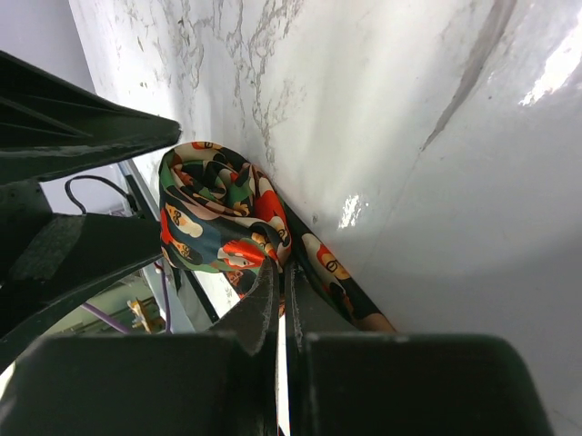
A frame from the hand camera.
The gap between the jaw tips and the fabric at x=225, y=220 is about 32 mm.
